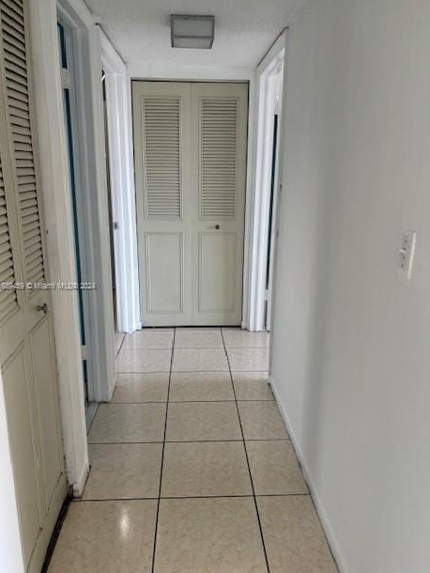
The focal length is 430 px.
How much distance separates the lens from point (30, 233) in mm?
1538

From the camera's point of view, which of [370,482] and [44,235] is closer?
[370,482]

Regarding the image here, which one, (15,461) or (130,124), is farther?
(130,124)

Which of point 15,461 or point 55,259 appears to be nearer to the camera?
point 15,461

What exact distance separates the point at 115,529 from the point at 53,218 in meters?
1.31

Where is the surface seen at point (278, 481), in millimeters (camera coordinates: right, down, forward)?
(309, 951, 2093)

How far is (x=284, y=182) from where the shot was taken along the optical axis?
258 cm

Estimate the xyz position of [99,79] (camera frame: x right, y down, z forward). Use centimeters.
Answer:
(-67, -120, 248)

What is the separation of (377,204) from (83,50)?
1.87 m

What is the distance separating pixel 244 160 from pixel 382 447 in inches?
115

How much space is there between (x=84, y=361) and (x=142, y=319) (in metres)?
1.38

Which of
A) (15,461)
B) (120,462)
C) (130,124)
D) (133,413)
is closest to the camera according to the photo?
(15,461)

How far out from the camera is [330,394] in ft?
5.75

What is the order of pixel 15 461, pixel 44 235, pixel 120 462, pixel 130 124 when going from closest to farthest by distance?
pixel 15 461 → pixel 44 235 → pixel 120 462 → pixel 130 124

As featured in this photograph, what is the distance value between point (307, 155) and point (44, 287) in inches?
53.7

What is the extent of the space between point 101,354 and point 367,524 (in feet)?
5.98

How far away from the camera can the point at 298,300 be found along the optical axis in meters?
2.28

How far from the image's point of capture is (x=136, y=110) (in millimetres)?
3575

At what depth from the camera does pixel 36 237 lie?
5.23ft

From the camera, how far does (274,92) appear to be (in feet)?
11.2

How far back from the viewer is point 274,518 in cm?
186

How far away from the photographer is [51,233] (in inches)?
66.7

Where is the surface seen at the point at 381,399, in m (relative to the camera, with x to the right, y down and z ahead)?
(0.50, 0.34, 1.29)
